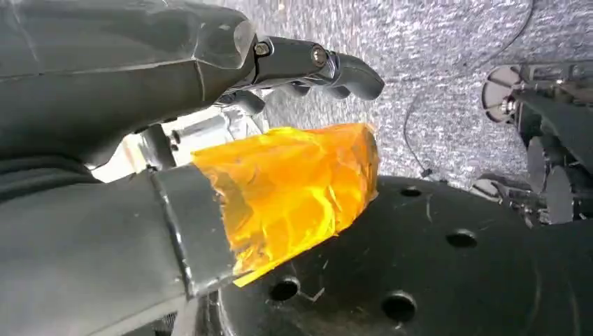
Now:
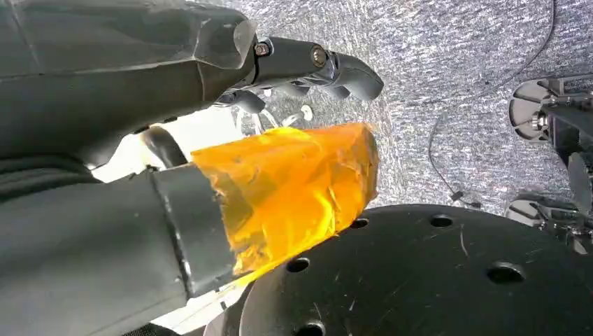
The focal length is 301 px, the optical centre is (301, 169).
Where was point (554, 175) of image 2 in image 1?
[516, 157]
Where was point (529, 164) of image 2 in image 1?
[495, 145]
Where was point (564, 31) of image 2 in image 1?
[541, 18]
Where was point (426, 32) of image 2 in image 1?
[412, 8]
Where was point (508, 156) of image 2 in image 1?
[477, 137]
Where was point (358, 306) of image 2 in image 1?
[331, 264]
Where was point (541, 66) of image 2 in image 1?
[516, 51]
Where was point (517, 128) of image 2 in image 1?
[488, 111]
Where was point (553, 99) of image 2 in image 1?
[522, 85]
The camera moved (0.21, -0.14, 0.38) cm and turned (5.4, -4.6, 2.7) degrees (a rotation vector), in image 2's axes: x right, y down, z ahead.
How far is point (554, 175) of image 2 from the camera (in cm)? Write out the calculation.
Same point in image 1: (516, 157)
Lens distortion: small
Corrected for the turn = (516, 157) rotated by (-5.4, 4.6, -2.7) degrees = (554, 174)
Shift in y = 174 - 175 = -1 px, too small to triangulate
Estimated depth: about 42.9 cm
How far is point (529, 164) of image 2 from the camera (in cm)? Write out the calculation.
Same point in image 1: (495, 145)
Lens distortion: small
Corrected for the turn = (495, 145) rotated by (-5.4, 4.6, -2.7) degrees = (529, 163)
Shift in y = 163 - 164 = -1 px, too small to triangulate
Estimated depth: about 44.5 cm
